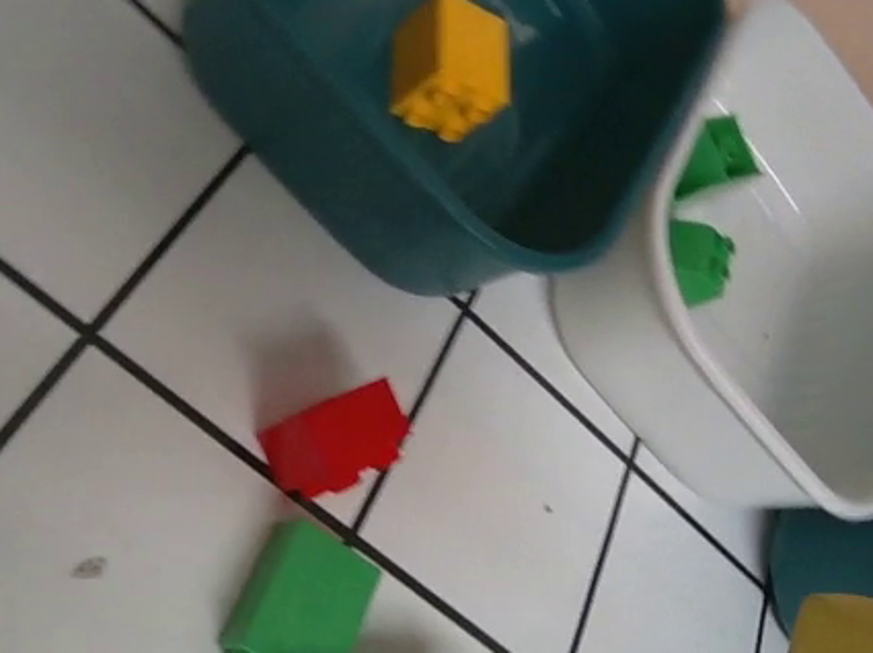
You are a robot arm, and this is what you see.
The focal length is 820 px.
Taking x as the pixel column, increasing rightward, which object would argmax over x return: the yellow lego at pixel [452, 46] or the green lego at pixel [296, 619]?
The yellow lego.

Cutting away the image from the top down, is the yellow lego at pixel [452, 46] gone before the green lego at pixel [296, 619]?
Yes.

Laying a cloth over one half of the frame, right or left, which half leaves the white container at pixel [808, 362] covered?
Right.

Hauling the yellow lego at pixel [452, 46] over to the green lego at pixel [296, 619], which side of the yellow lego at pixel [452, 46] is the leading side, left or right?
Left.

